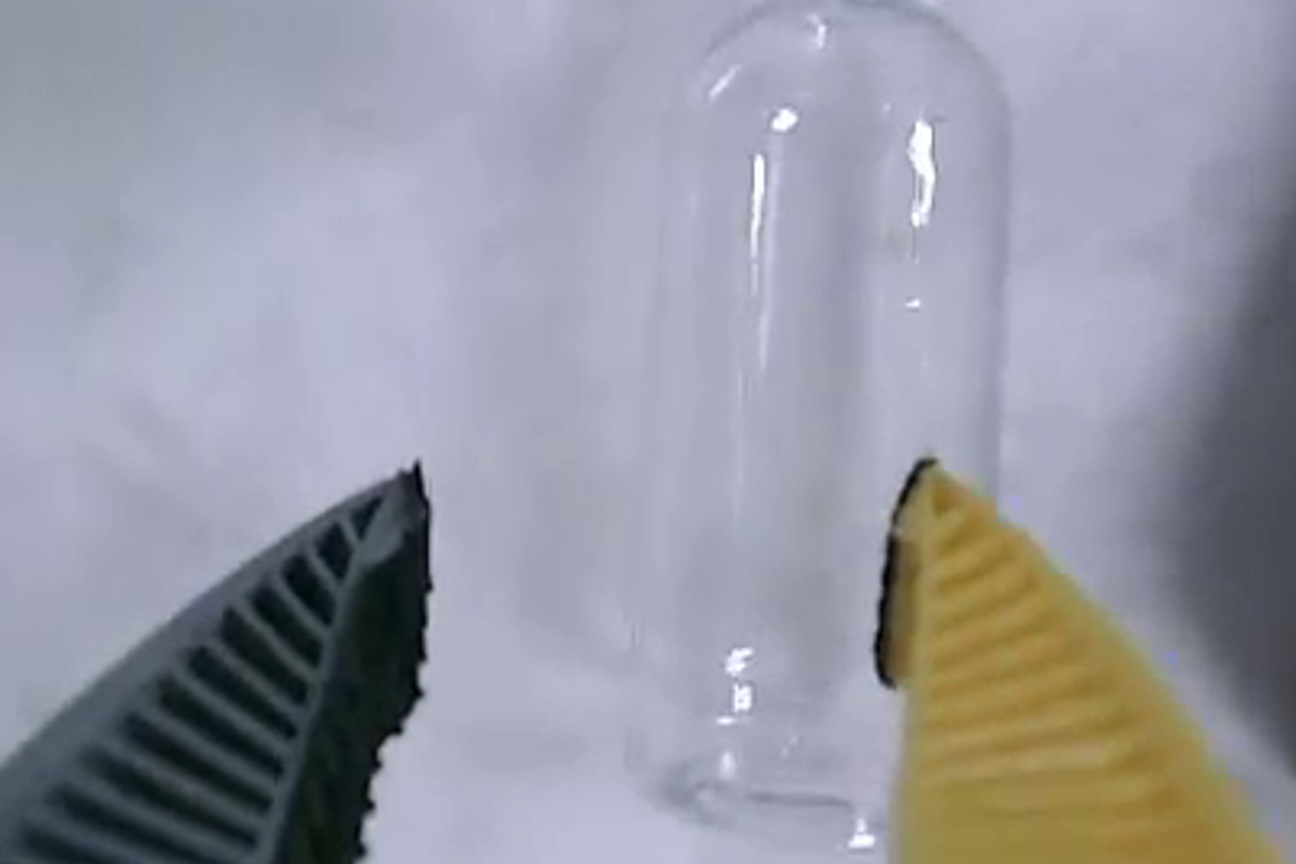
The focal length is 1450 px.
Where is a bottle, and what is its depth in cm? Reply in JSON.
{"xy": [830, 311], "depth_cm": 19.8}
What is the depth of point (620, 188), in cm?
19.5
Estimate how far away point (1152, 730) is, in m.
0.094
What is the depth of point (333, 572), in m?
0.113
